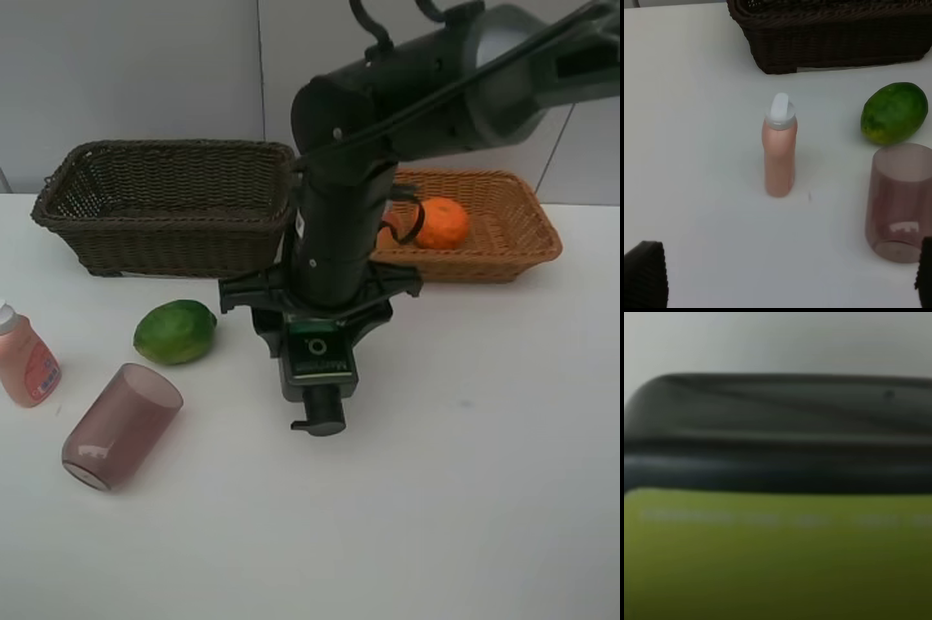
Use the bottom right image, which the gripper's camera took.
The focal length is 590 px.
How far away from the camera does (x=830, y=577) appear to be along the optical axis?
0.083 meters

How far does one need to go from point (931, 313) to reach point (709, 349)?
0.067 meters

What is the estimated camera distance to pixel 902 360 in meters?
0.179

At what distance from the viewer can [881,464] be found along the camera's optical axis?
0.255 ft

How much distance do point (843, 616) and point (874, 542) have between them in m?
0.013

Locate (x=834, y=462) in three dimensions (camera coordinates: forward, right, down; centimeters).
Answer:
(7.8, 0.7, -0.1)

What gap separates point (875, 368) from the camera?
0.592 feet

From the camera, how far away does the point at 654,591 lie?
8.4 cm

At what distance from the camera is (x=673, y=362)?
18.2cm

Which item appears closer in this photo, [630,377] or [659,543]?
[659,543]

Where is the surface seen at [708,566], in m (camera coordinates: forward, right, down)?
(0.082, -0.010, 0.014)

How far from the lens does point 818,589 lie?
0.084m

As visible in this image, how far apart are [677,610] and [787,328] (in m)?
0.112

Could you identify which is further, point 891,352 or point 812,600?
point 891,352

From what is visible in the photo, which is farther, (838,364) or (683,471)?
(838,364)

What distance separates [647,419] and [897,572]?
4.1 centimetres

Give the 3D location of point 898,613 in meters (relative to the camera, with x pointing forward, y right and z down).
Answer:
(0.086, 0.017, 0.021)

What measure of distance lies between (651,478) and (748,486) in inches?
0.49

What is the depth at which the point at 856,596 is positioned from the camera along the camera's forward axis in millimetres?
85

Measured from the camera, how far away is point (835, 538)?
81 mm
